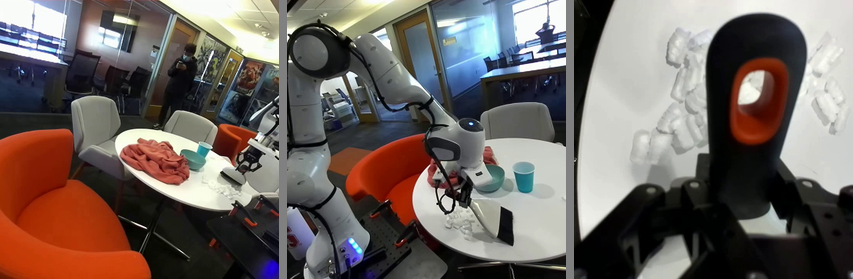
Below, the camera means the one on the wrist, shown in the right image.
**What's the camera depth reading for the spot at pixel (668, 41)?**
0.274m

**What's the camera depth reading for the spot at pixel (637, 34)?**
0.267m

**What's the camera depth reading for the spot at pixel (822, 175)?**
0.326m

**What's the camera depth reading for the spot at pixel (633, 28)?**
0.266m

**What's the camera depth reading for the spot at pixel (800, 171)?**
0.320m

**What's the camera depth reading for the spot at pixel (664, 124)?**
0.280m

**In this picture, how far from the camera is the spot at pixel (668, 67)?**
0.277m

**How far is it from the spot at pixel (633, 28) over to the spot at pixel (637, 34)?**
0.006m

